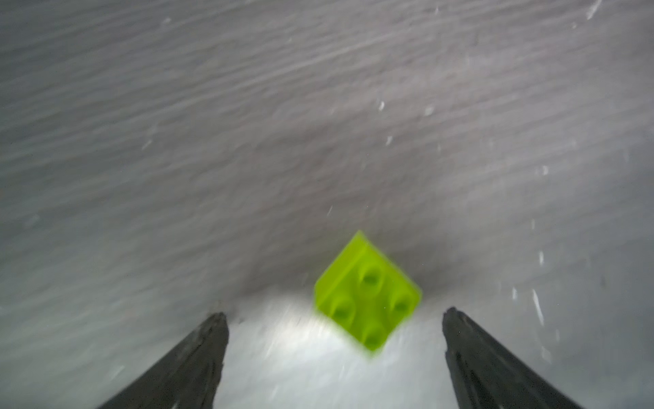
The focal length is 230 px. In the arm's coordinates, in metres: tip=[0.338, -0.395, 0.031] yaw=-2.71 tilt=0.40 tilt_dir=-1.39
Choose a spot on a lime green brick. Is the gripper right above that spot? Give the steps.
Lime green brick: pixel (380, 297)
Spot straight below the gripper: (330, 310)
Gap right in the picture ≈ 0.018 m
Gap up in the picture ≈ 0.014 m
Picture right, in the arm's axes = (cos(yaw), sin(yaw)) = (cos(-2.71), sin(-2.71)) = (-0.908, -0.418)
Picture up, in the arm's axes = (-sin(yaw), cos(yaw)) = (0.418, -0.908)
Move = gap right · picture right + gap up · picture up = 0.018 · (-0.908, -0.418) + 0.014 · (0.418, -0.908) = (-0.010, -0.020) m
Goal = tip + move = (0.338, -0.395) + (-0.010, -0.020) = (0.328, -0.415) m
Length of the move = √((-0.010)² + (-0.020)²) = 0.022 m
Lined up (within 0.02 m)? 0.022 ≥ 0.02, so no
